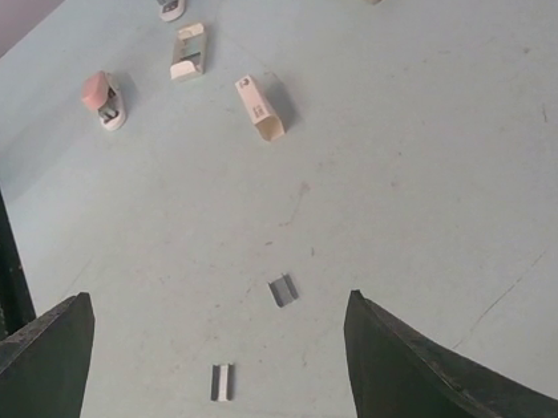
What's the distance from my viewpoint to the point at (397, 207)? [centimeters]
42.0 cm

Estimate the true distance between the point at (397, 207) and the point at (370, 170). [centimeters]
4.0 cm

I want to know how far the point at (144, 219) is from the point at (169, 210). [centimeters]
2.7 cm

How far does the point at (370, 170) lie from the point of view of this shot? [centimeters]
44.3 cm

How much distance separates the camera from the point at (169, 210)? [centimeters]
50.7 cm

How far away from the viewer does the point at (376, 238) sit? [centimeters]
41.4 cm

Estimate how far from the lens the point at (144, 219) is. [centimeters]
51.3 cm

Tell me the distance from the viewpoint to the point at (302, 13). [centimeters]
55.6 cm

